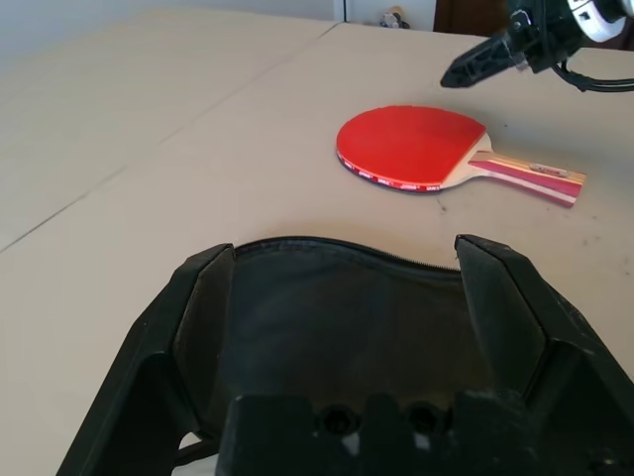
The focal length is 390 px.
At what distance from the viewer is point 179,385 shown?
0.265 feet

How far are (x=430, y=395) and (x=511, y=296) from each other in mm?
172

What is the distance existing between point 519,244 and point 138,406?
33.2 centimetres

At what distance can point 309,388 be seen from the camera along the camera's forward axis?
9.76 inches

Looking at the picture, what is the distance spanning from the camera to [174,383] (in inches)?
3.16

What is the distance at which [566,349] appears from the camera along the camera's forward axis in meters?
0.075

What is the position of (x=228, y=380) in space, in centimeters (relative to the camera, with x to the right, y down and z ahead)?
(-5.9, 9.3, 25.8)

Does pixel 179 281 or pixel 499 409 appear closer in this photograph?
pixel 499 409

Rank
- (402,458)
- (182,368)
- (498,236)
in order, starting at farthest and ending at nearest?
(498,236)
(182,368)
(402,458)

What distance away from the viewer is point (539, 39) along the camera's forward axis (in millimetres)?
333

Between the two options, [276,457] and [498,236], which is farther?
[498,236]

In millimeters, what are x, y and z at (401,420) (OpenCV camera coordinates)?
(13, 27, 59)

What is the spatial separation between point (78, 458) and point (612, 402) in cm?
8.8

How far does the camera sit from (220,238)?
35.3 cm

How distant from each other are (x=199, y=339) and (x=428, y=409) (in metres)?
0.055

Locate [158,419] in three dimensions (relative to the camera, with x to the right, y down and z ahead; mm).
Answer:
(-32, 36, 78)

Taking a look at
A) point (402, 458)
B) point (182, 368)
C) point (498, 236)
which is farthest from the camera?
point (498, 236)

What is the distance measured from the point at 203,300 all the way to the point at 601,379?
0.084 metres

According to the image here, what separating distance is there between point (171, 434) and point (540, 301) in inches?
3.33

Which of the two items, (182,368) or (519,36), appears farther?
(519,36)

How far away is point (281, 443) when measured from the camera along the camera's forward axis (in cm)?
5.7

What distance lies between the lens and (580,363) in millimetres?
73

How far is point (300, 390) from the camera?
0.248 metres
